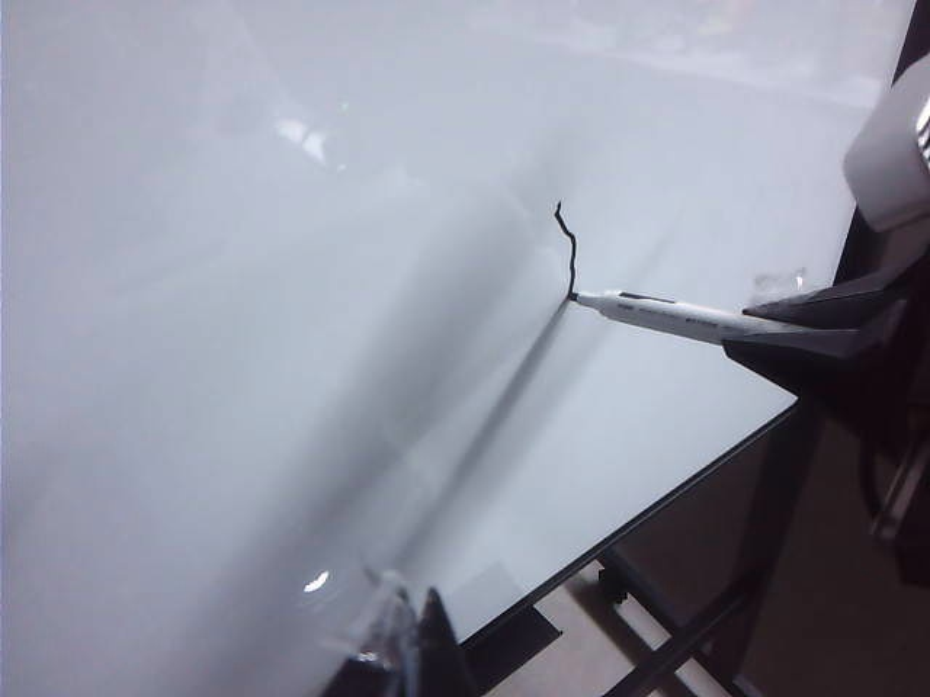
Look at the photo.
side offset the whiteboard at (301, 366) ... 0.063m left
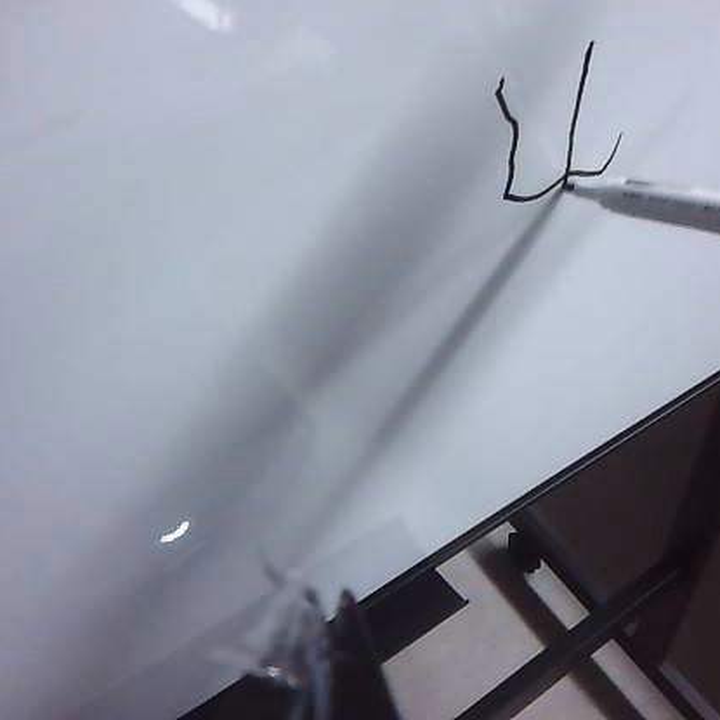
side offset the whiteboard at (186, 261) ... 0.062m left
